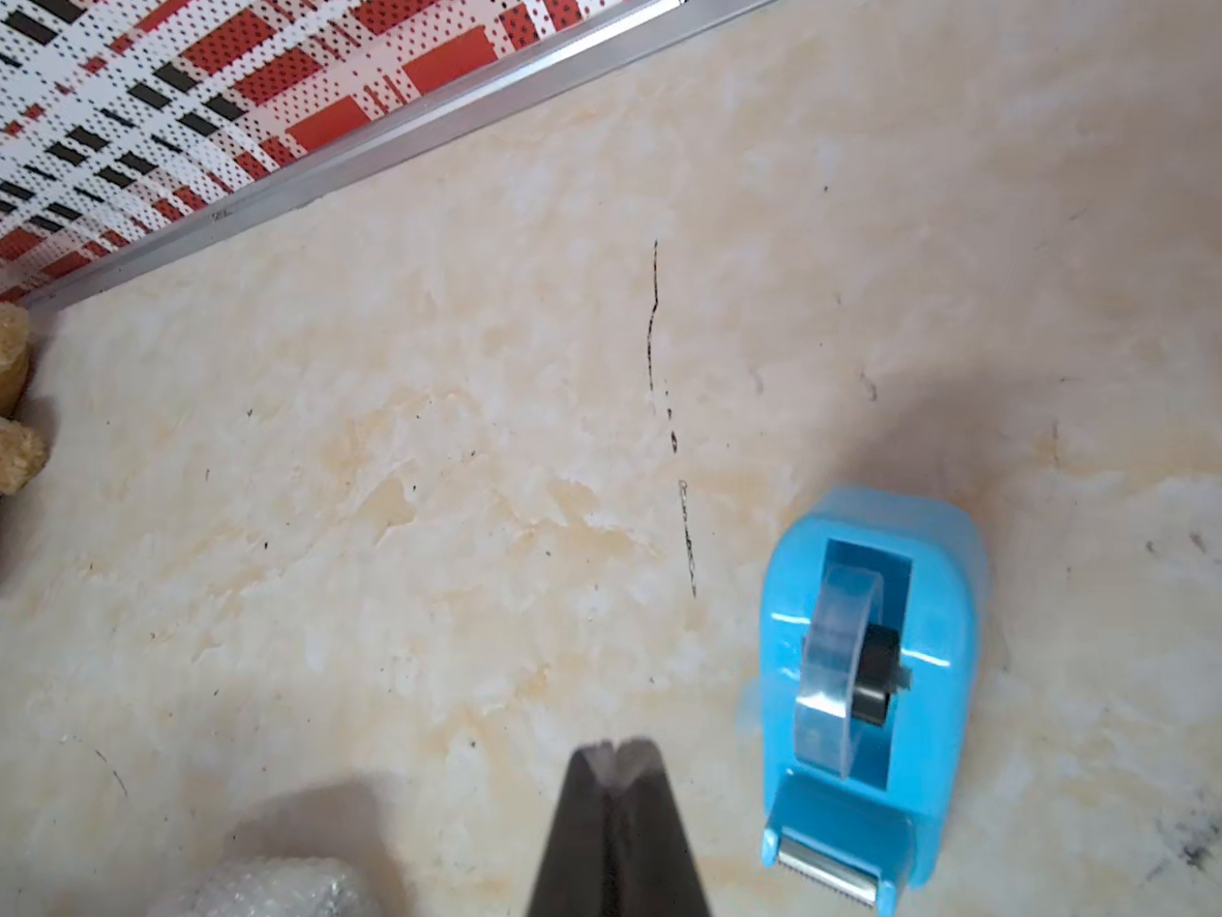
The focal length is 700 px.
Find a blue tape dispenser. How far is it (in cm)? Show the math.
Location: (873, 598)
Endpoints: (761, 685), (965, 722)
Apparent span = √((965 - 761)² + (722 - 685)²) = 207 px
Physical span ≈ 5.5 cm
Distance from the camera = focal length · physical span / apparent span = 700 · 5.5 / 207 = 18.6 cm
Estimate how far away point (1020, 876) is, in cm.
19.6
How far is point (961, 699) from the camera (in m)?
0.179
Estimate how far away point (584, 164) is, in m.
0.354
